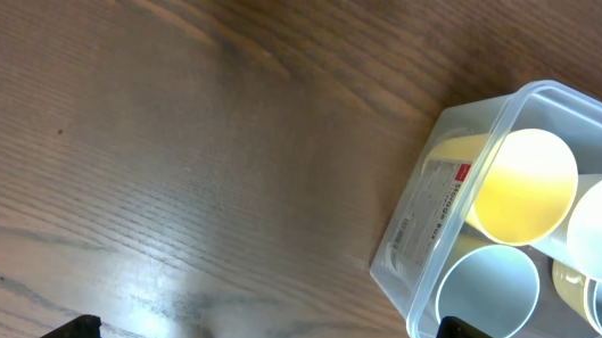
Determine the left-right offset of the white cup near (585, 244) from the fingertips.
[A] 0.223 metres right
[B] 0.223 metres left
A
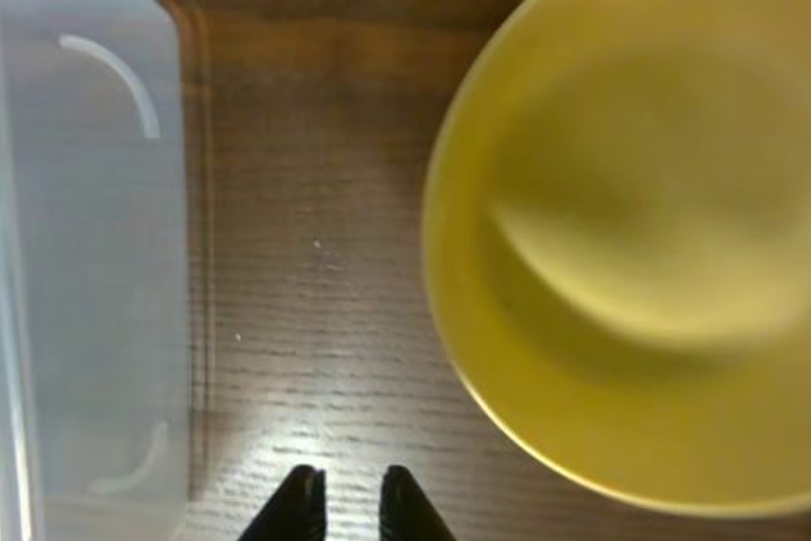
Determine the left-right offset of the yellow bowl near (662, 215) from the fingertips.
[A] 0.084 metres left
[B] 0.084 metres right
B
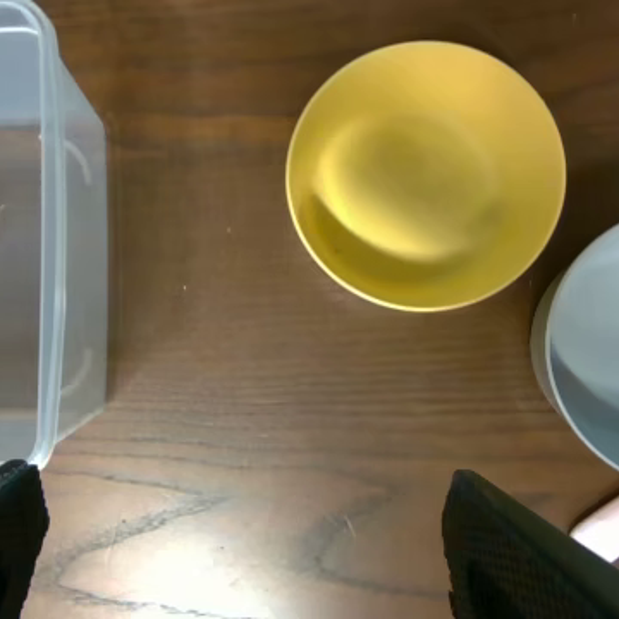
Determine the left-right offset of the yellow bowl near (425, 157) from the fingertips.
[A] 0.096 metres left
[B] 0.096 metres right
B
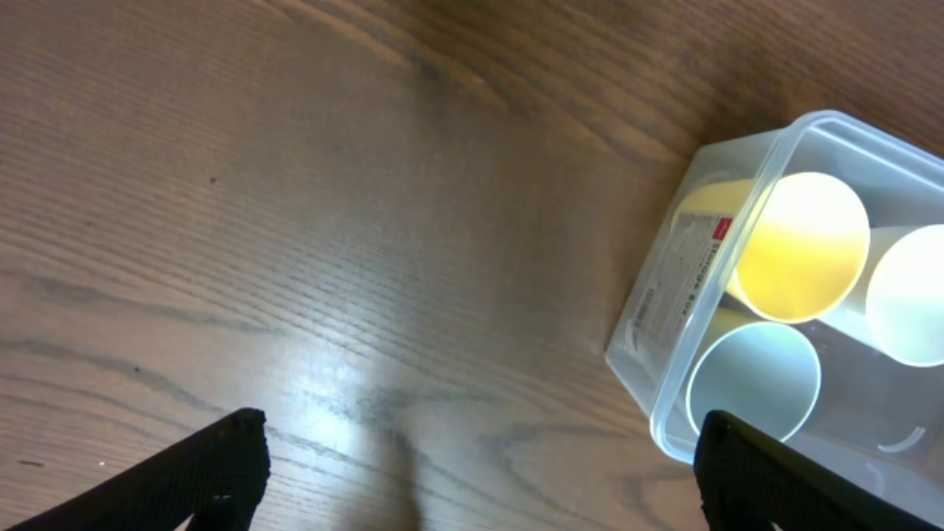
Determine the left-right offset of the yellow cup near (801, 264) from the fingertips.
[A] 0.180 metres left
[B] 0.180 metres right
B
